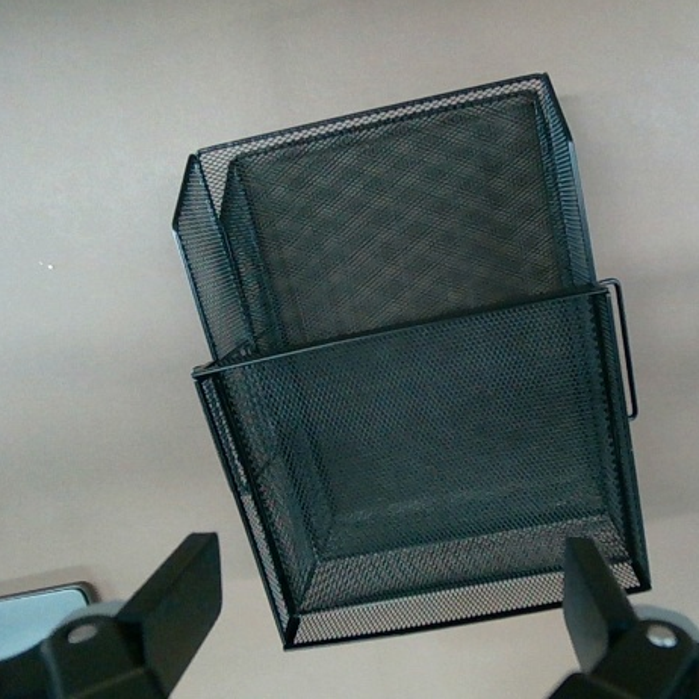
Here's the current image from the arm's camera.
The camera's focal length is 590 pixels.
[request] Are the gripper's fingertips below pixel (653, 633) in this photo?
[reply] no
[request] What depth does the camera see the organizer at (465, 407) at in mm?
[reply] 498 millimetres
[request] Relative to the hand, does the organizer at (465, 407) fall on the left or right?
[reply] right
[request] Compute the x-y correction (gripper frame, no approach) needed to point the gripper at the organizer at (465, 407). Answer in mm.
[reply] right 38 millimetres and down 38 millimetres
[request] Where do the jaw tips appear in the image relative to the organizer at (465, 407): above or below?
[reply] below
